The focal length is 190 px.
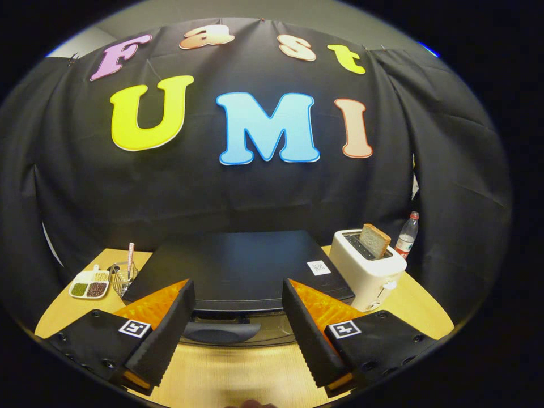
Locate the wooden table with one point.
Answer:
(239, 374)

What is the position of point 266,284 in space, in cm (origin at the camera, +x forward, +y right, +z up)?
(23.0, -0.5, -12.5)

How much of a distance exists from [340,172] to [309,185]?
0.16 meters

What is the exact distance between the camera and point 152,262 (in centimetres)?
24.7

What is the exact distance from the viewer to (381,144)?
0.73 meters

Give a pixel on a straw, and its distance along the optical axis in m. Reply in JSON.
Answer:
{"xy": [131, 254], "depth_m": 0.326}

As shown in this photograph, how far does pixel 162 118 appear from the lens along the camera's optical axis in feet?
1.51

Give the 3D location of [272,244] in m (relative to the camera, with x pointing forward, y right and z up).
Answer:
(0.345, 0.003, -0.088)

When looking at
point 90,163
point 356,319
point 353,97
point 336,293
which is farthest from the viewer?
point 353,97

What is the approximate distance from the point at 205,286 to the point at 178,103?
603 millimetres

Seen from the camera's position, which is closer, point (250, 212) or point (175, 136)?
point (175, 136)

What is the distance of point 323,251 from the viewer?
1.058 ft

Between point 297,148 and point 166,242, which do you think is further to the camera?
point 297,148

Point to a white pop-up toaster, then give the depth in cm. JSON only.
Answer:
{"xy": [369, 267], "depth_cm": 31.5}

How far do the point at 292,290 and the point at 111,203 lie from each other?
0.66 m

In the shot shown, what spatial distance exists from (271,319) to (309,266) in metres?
0.11

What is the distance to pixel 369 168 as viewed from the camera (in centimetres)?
75.1

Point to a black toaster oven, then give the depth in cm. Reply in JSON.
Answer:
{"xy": [239, 269], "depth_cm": 26.0}

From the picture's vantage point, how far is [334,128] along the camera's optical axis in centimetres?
66.6

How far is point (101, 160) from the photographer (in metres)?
0.41

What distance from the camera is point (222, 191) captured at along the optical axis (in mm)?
606

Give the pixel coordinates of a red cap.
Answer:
[415, 215]
